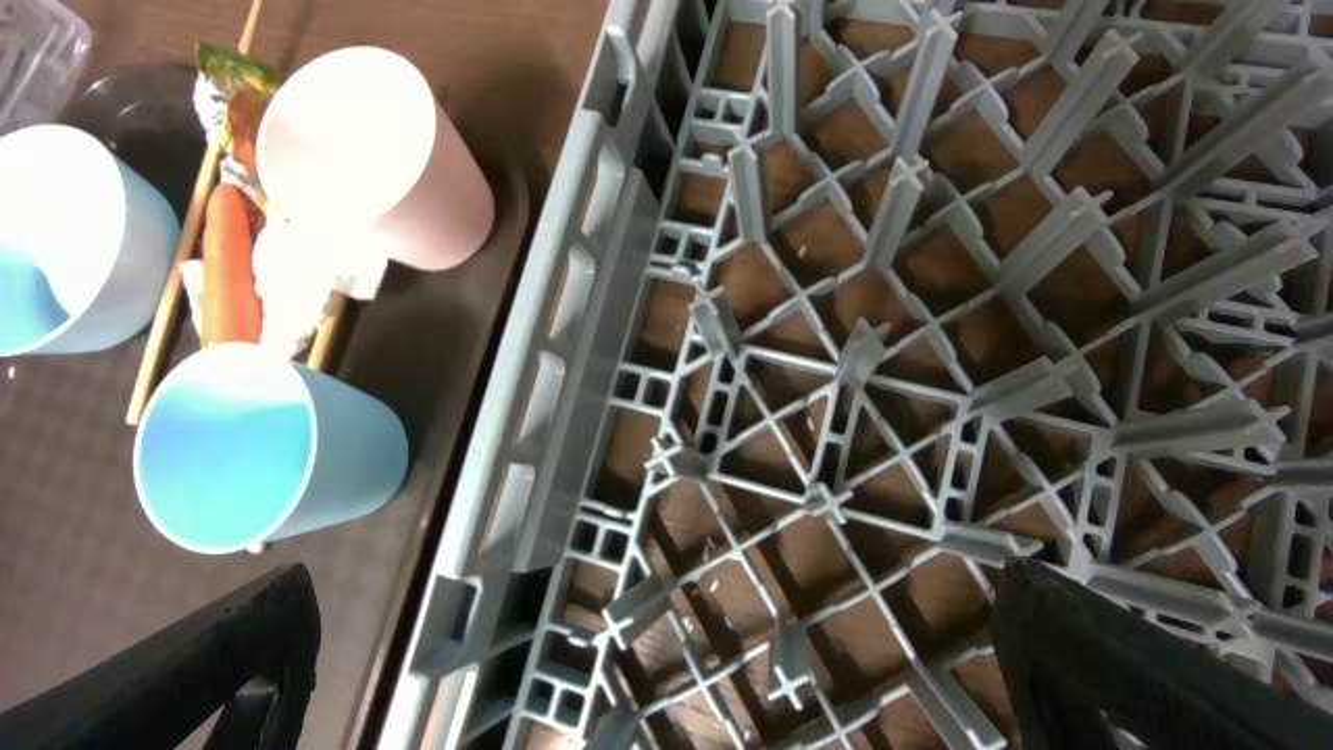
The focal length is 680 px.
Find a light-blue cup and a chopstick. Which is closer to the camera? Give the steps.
Light-blue cup: at (271, 448), depth ~ 29.5 cm
Chopstick: at (163, 321), depth ~ 34.6 cm
Depths: 29.5 < 34.6
Answer: light-blue cup
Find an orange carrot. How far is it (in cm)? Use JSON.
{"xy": [234, 311], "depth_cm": 32.7}
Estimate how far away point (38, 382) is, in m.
0.368
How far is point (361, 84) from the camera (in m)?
0.273
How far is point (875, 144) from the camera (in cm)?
30.3
